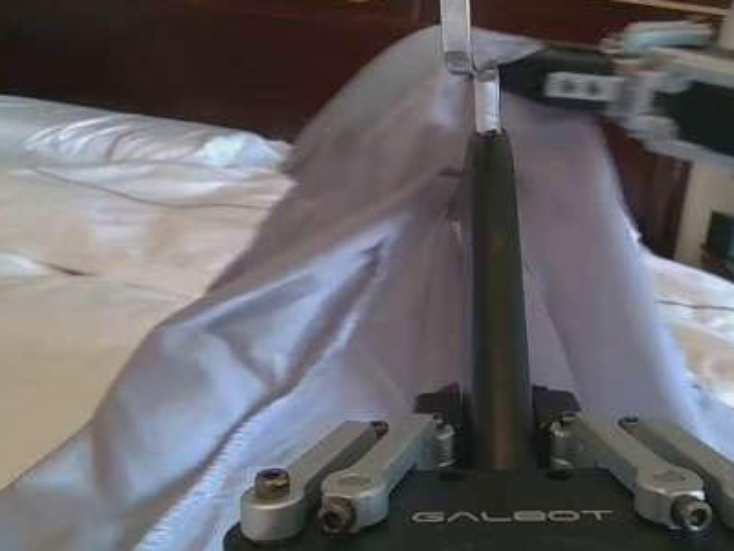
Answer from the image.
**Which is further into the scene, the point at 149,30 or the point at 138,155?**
the point at 149,30

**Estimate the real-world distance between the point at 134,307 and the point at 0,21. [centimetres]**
about 161 cm

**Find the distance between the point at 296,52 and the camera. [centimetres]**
about 180 cm

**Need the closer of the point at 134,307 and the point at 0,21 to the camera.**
the point at 134,307

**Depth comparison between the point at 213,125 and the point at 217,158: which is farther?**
the point at 213,125

